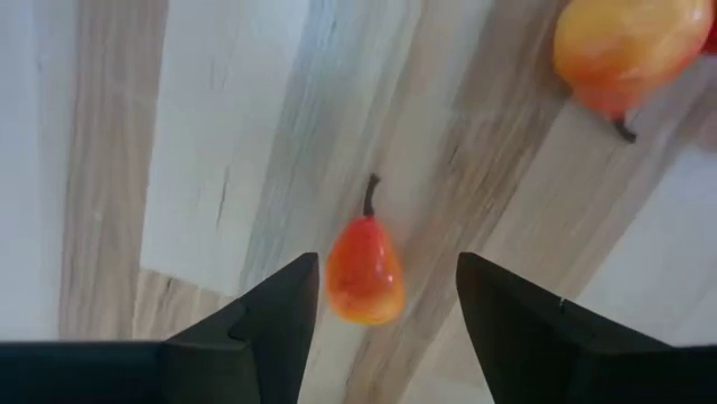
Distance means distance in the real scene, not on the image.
pixel (119, 216) / pixel (664, 273) distance	21.7 centimeters
pixel (301, 300) z-depth	8.1 centimeters
range pixel (462, 295) to pixel (301, 300)	4.7 centimeters
